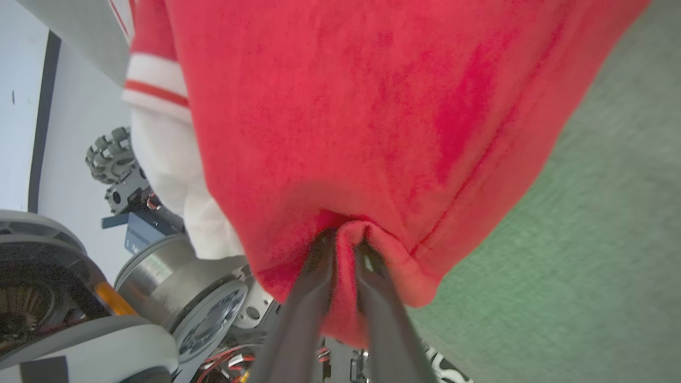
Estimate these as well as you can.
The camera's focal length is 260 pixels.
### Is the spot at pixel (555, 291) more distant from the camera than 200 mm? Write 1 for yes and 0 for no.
0

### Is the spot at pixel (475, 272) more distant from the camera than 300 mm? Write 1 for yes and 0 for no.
0

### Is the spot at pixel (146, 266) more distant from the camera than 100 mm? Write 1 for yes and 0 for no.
1

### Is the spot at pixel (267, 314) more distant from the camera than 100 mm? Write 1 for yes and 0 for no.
1

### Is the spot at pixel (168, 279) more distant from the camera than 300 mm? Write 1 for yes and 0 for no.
0

